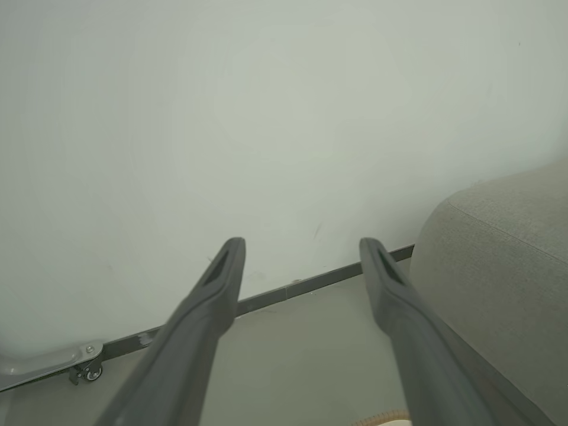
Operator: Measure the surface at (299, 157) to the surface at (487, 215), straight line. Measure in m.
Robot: About 0.398m
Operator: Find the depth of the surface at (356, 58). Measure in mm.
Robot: About 610mm
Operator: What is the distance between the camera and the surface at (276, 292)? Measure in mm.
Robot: About 826mm
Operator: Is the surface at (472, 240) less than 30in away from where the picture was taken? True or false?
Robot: True
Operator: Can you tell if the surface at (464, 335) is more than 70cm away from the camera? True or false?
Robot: False
